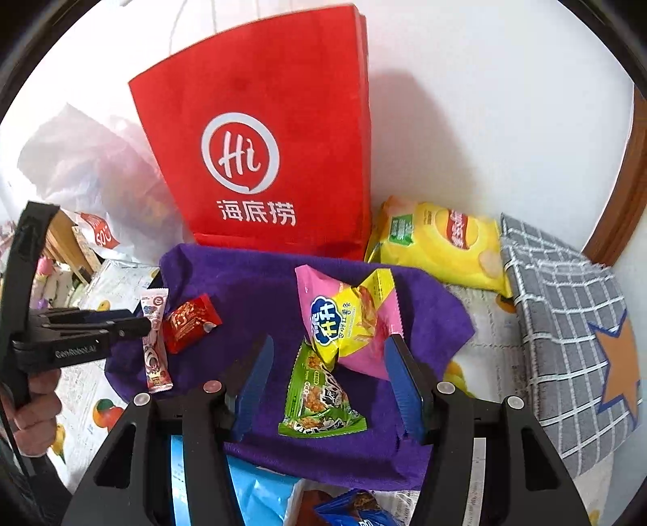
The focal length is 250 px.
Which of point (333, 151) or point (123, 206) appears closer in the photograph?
point (333, 151)

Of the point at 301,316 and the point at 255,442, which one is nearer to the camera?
the point at 255,442

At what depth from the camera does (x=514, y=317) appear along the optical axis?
0.766ft

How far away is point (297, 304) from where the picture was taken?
268 millimetres

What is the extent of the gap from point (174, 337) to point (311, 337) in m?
0.157

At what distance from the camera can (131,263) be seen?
1.099 ft

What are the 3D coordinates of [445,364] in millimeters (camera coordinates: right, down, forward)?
(105, 80, 197)

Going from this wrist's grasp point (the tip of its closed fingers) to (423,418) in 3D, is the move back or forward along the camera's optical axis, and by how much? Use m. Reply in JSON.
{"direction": "back", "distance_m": 0.069}

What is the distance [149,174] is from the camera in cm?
26.0

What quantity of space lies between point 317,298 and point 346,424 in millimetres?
107

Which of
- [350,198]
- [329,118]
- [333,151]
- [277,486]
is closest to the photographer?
[277,486]

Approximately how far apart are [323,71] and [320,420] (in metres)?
0.239

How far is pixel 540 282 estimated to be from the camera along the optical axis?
20.7 centimetres

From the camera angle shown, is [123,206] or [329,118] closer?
[329,118]

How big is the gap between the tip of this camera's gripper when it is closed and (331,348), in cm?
6.6

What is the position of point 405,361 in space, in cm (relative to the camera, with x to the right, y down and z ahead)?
(2.8, 3.2, 8.5)

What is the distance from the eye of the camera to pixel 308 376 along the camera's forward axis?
0.562 feet

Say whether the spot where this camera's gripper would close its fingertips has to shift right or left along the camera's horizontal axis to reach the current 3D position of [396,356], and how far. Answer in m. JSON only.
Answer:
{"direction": "right", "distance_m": 0.025}

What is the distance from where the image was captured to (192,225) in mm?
284

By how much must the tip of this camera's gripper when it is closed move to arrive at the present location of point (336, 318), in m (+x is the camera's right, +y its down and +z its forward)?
(0.005, -0.003, 0.062)

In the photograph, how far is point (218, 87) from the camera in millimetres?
142

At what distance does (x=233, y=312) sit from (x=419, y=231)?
23.1 centimetres

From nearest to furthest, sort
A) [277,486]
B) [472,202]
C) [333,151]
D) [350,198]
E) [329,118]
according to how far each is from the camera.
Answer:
[277,486]
[329,118]
[333,151]
[350,198]
[472,202]

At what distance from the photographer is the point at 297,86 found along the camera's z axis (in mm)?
137

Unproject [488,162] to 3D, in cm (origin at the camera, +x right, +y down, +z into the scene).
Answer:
(21.4, -15.1, 25.7)

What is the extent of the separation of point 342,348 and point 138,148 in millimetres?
369
